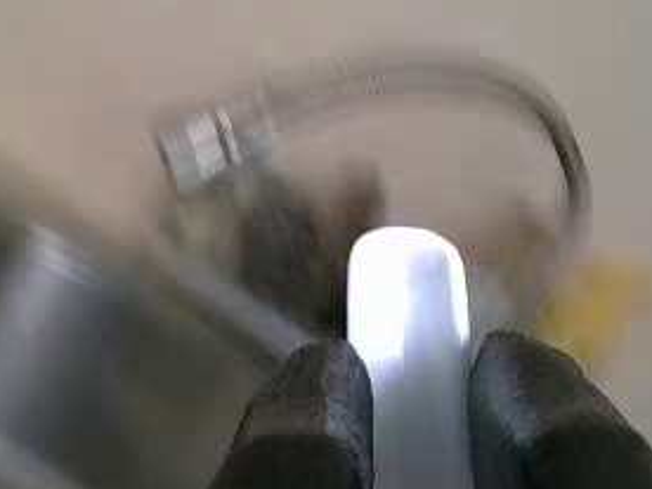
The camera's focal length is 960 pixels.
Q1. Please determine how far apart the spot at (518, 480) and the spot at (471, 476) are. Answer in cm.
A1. Measured point to point, the spot at (518, 480) and the spot at (471, 476) are 2.6 centimetres apart.

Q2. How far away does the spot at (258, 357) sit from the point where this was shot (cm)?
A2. The distance from the camera to the spot at (258, 357) is 68.3 centimetres.

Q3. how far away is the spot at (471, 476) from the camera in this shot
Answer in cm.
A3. From the lens, the spot at (471, 476) is about 10.1 centimetres away.

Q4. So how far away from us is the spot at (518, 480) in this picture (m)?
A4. The spot at (518, 480) lies at roughly 0.075 metres from the camera.

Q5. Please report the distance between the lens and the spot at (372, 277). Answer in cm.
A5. The spot at (372, 277) has a depth from the camera of 11.8 centimetres.

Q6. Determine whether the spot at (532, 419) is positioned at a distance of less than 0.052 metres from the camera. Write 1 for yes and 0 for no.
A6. 0

